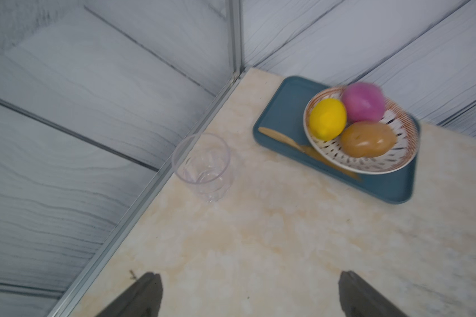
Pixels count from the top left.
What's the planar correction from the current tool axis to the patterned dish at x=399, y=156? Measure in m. Right: 0.277 m, down: 0.042 m.
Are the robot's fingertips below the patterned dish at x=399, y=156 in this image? Yes.
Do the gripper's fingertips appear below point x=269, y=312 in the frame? No.
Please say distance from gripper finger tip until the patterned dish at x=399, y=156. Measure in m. Roughly 0.374 m.
